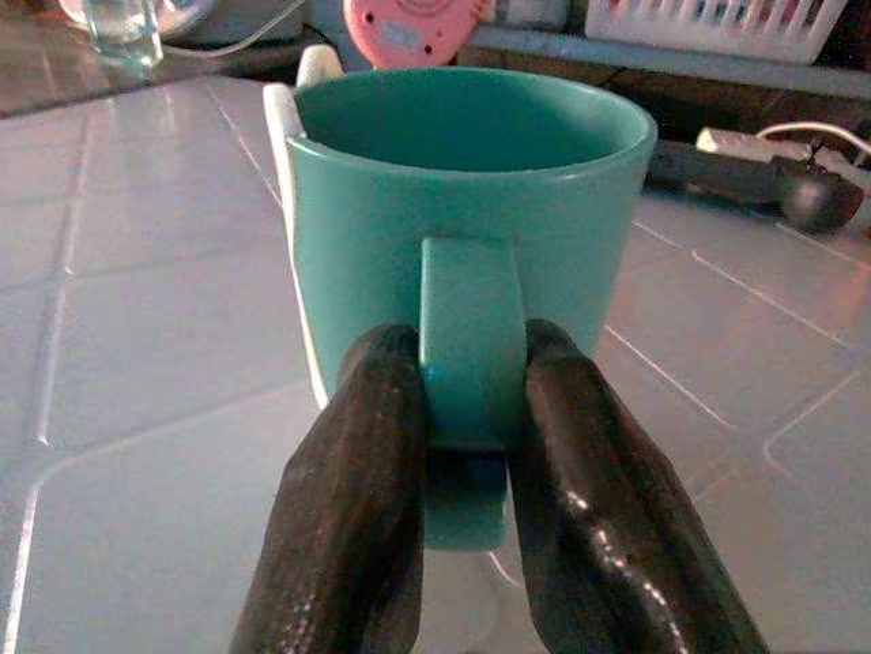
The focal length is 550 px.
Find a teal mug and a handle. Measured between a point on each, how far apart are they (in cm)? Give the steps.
Teal mug: pixel (457, 198), depth ≈ 8.7 cm
Handle: pixel (472, 330), depth ≈ 7.7 cm
Offset across the image ≈ 2.1 cm
Depth offset = 8.7 − 7.7 = 1.0 cm
Straight-line distance = √(offset across the image² + depth offset²) = √(2.1² + 1.0²) = 2.3 cm
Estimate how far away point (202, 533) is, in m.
0.140
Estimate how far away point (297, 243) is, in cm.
11.9
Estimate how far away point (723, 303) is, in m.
0.275
